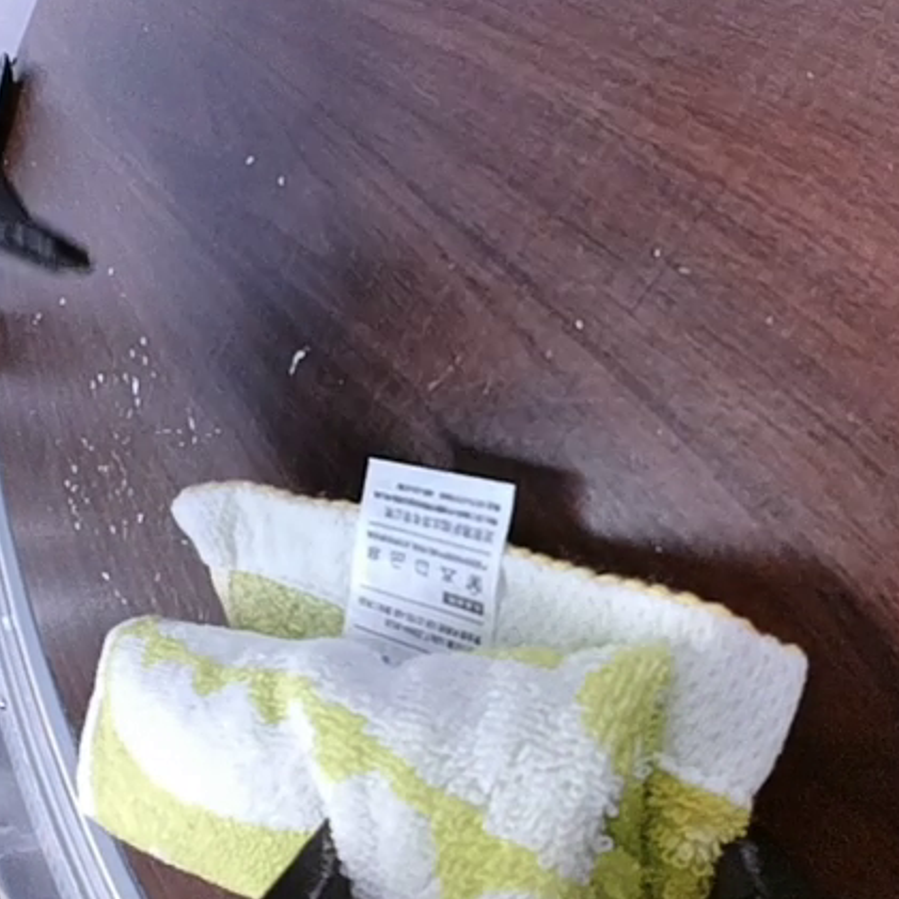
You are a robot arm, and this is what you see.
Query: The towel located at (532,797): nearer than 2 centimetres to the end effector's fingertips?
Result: No
